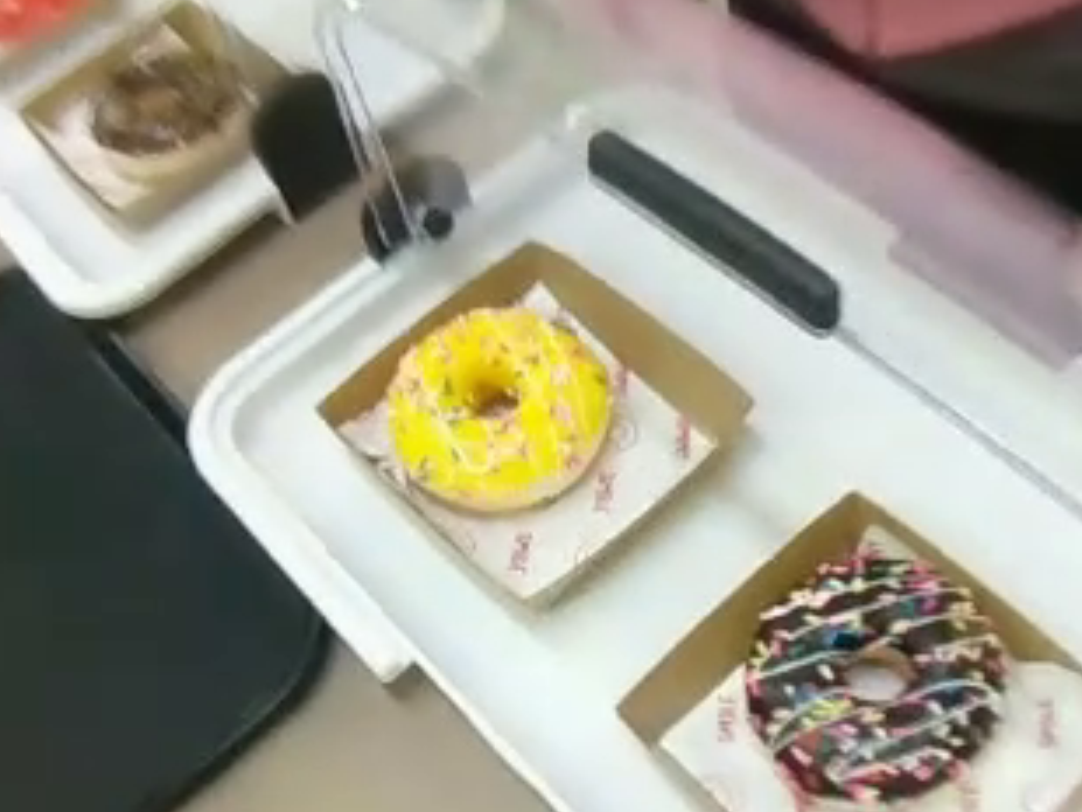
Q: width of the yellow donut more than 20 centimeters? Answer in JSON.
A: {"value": false}
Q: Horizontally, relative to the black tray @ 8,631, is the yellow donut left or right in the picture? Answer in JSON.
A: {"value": "right"}
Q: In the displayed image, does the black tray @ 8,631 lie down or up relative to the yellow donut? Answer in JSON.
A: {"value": "down"}
